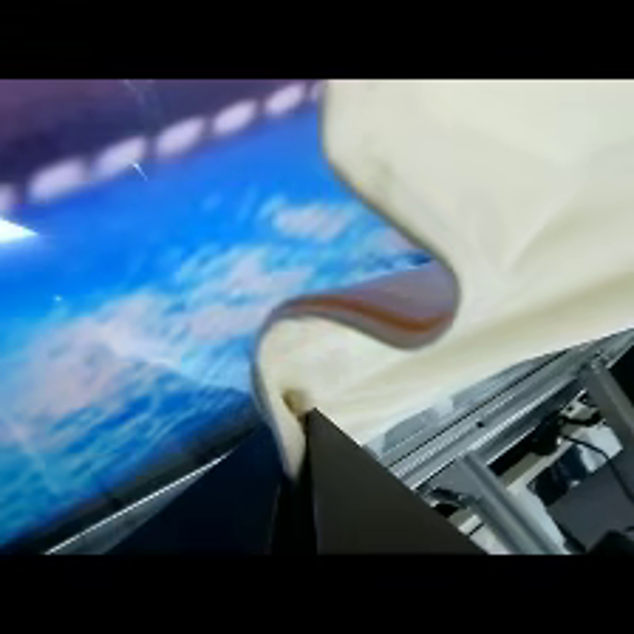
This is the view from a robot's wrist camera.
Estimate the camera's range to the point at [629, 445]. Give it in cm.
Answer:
55.1cm
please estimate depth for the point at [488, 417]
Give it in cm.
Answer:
51.5cm
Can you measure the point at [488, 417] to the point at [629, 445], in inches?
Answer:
5.2in
